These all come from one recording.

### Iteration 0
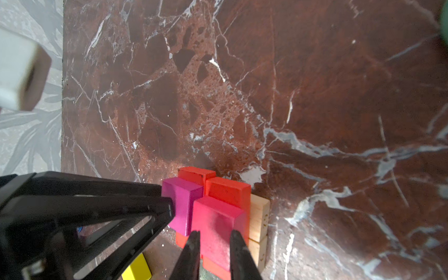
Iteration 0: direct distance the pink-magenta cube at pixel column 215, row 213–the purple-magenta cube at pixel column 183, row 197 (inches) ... 1.1

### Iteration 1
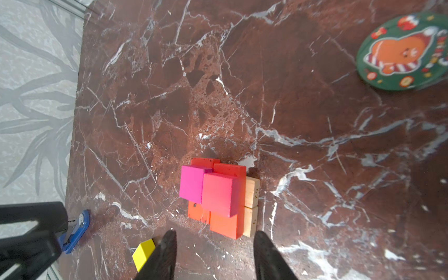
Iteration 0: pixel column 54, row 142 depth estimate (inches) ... 19.4
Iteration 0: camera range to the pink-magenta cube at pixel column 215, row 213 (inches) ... 4.1
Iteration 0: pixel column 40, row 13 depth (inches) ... 17.5
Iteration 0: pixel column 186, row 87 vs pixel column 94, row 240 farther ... pixel column 186, row 87
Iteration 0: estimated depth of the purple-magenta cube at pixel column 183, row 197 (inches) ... 4.7
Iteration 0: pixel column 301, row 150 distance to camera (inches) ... 4.8
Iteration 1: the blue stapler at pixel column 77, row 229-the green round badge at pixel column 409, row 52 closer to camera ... green round badge
